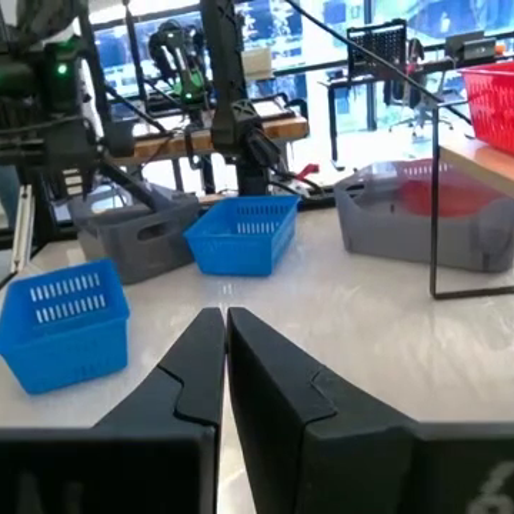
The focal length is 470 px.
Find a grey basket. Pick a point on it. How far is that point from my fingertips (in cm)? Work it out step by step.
Where the fingertips would meet: at (235, 336), depth ≈ 10.9 cm
Grey basket: at (129, 234), depth ≈ 57.0 cm
Ahead = object depth - fingertip depth = 57.0 - 10.9 = 46.1 cm
Right of the fingertips ≈ -8.5 cm
Down from the fingertips ≈ -4.6 cm
Straight-line distance = sqrt(ahead^2 + right^2 + down^2) = sqrt(46.1^2 + (-8.5)^2 + (-4.6)^2) = 47.1 cm
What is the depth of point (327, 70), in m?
2.933
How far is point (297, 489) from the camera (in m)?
0.064
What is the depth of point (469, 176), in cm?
34.7
